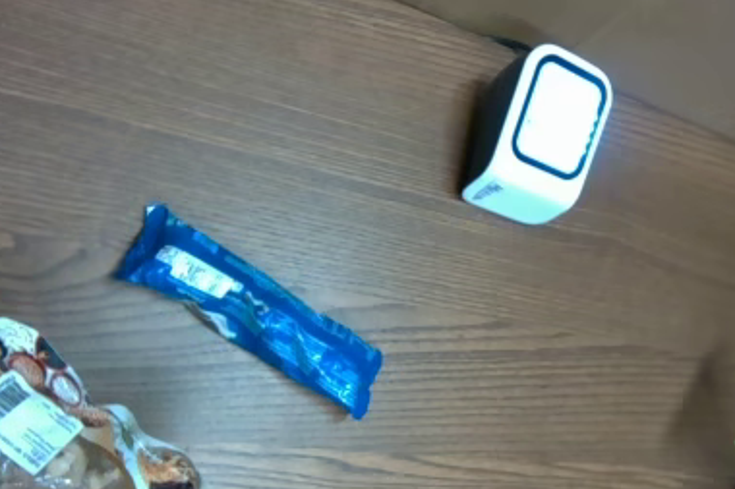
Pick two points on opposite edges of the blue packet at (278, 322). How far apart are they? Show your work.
Physical size: about 18.5 cm
Edge pixels: (137, 240), (374, 378)
Size in the image = sqrt((374 - 137)^2 + (378 - 240)^2) = 274 px
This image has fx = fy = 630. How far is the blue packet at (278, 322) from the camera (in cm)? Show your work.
Distance from the camera = focal length * physical size / size in the image = 630 * 18.5 / 274 = 42.5 cm
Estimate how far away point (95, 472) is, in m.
0.35
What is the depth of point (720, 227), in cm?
70.6
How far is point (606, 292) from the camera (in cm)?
61.7
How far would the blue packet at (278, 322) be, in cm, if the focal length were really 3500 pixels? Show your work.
Distance from the camera = focal length * physical size / size in the image = 3500 * 18.5 / 274 = 236.3 cm
